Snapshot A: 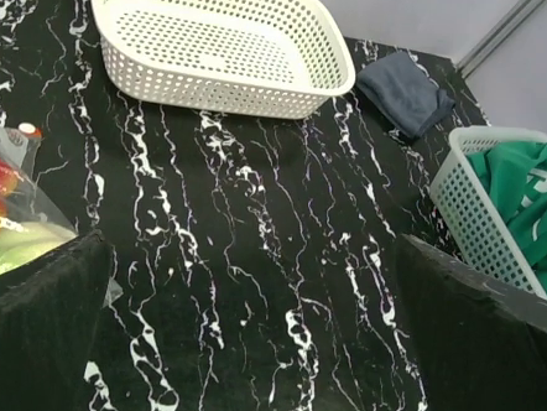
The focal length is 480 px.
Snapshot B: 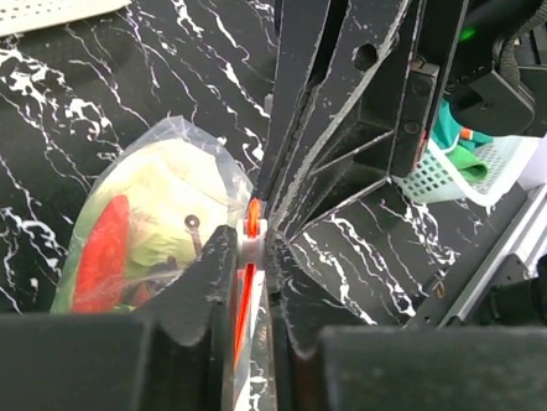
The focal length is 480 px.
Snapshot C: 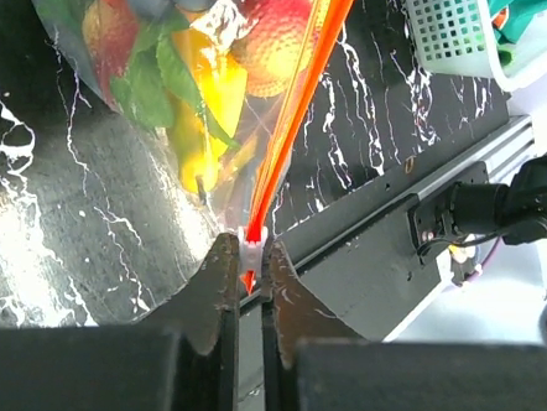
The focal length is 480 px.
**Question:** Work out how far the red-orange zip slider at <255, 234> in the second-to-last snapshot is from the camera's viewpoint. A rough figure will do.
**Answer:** approximately 16 cm

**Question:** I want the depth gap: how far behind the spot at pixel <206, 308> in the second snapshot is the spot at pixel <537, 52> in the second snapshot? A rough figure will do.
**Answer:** approximately 17 cm

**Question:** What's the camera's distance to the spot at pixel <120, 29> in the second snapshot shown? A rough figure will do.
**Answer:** approximately 52 cm

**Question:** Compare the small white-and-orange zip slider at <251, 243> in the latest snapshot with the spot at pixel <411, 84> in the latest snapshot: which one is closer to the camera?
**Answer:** the small white-and-orange zip slider at <251, 243> in the latest snapshot

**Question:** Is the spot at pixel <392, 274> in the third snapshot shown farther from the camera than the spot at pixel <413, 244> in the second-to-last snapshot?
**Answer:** no

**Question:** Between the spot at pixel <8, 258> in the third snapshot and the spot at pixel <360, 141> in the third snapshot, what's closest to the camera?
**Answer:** the spot at pixel <8, 258> in the third snapshot

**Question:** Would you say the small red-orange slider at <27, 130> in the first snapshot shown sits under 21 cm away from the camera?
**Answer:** no

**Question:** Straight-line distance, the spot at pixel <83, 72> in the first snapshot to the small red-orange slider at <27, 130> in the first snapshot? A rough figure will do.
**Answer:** approximately 13 cm

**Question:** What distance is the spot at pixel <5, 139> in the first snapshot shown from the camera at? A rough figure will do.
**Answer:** approximately 42 cm

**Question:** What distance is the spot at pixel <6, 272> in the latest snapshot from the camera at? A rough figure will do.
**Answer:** approximately 28 cm

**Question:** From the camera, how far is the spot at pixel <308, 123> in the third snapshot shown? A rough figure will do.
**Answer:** approximately 45 cm

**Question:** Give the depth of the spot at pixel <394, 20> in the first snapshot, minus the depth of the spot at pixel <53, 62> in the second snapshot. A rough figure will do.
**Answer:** 44 cm

